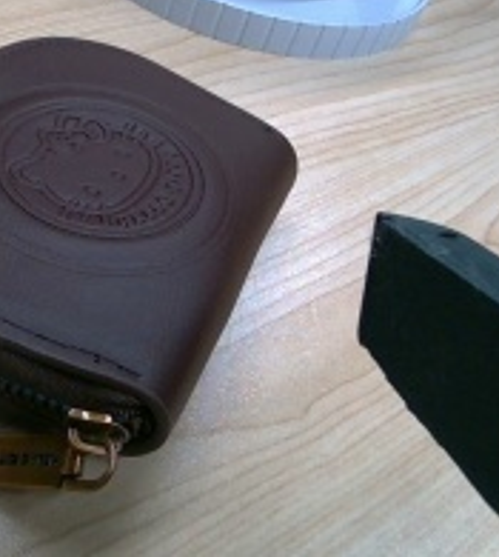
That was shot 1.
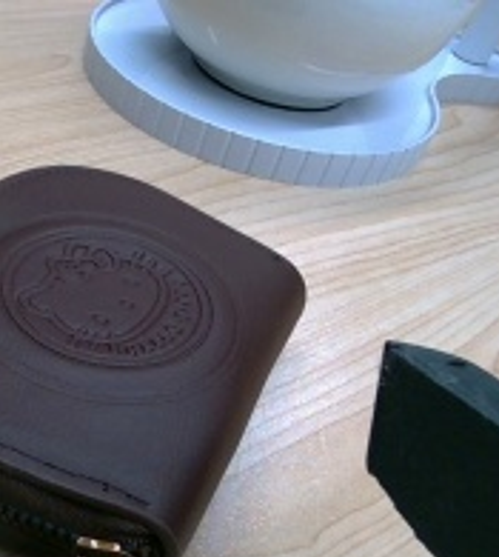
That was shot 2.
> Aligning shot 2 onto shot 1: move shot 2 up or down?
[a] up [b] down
a
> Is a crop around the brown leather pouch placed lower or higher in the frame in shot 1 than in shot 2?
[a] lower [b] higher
b
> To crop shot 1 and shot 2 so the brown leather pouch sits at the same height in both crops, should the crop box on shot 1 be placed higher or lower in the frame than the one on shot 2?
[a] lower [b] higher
b
